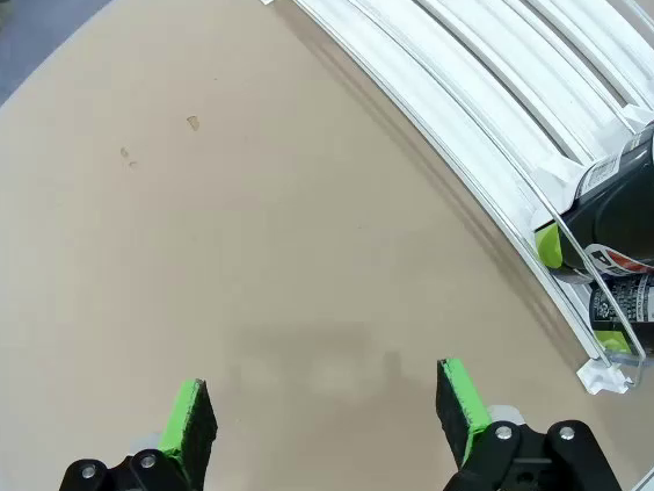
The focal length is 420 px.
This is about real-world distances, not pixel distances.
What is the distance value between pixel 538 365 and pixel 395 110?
0.613 feet

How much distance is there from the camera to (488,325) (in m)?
0.239

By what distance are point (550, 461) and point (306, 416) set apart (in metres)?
0.179

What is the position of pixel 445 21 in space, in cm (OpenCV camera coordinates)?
(8.5, -16.2, 26.6)

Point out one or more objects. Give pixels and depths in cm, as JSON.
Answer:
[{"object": "rack", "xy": [463, 120], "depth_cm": 25.3}, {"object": "Pepsi can", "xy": [637, 214], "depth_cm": 12.3}]

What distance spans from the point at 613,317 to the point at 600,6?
0.843 ft

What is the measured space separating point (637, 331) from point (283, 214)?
215 millimetres

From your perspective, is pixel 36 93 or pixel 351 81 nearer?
pixel 351 81

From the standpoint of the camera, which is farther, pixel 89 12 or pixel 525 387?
pixel 89 12

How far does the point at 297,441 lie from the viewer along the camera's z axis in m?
0.241

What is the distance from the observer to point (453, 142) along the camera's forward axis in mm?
250

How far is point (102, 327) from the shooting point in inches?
10.55

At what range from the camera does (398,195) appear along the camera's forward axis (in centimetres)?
25.6

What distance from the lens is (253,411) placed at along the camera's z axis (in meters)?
0.248

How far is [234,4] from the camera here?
0.296m

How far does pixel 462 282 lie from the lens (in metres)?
0.245

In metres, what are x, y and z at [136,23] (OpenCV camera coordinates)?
(-0.167, -0.194, 0.306)

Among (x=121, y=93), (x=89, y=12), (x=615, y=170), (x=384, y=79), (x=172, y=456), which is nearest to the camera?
(x=172, y=456)
